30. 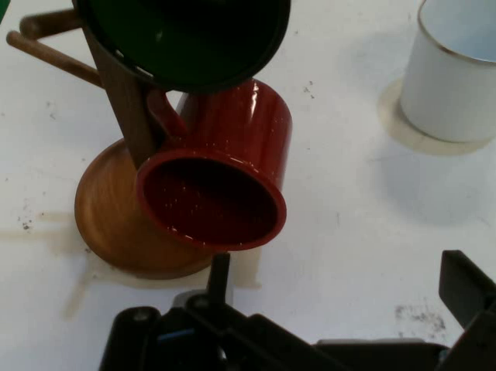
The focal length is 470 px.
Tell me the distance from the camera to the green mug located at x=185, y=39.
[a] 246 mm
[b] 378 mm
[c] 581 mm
[a]

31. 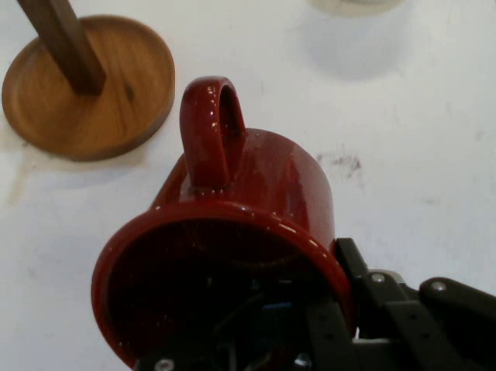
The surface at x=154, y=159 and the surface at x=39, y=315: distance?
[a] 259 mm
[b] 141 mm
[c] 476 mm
[b]

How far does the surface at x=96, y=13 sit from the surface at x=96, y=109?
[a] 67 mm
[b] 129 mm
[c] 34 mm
[b]

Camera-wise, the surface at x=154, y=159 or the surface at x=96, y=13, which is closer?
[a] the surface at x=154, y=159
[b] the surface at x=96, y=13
[a]

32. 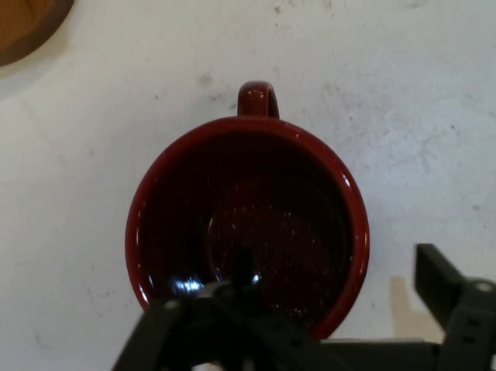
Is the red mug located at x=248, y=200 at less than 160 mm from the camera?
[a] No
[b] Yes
[a]

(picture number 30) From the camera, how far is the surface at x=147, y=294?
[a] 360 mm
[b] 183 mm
[a]

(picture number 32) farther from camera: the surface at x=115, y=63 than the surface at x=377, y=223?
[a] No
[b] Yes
[b]

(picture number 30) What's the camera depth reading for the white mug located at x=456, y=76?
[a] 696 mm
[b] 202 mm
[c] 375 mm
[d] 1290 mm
[c]

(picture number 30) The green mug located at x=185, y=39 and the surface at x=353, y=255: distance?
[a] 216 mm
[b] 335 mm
[a]

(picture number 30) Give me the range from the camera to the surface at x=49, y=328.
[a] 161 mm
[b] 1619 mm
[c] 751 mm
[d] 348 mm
[d]

